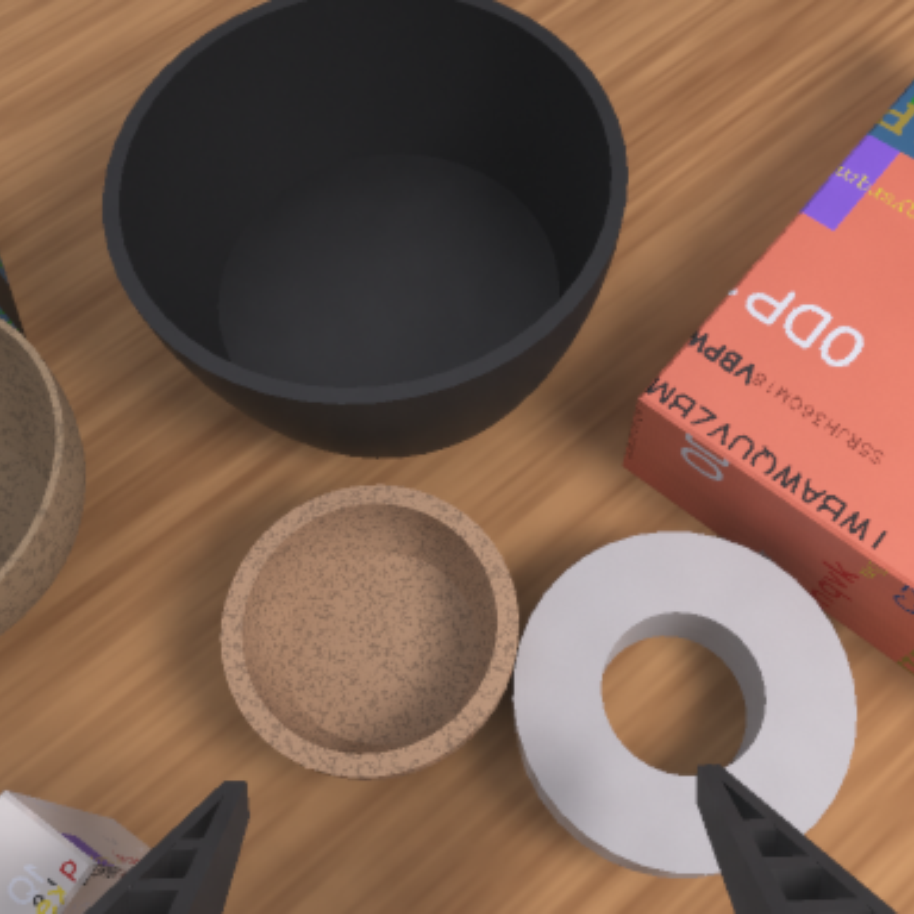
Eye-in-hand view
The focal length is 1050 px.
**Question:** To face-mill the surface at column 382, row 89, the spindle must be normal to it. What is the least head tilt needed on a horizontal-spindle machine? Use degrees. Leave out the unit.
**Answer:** 14

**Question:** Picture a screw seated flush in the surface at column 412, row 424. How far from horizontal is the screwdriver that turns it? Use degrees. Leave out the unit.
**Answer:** 9

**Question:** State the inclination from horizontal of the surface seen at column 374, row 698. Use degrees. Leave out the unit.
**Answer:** 0

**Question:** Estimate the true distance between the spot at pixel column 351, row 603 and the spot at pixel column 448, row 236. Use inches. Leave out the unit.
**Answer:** 4

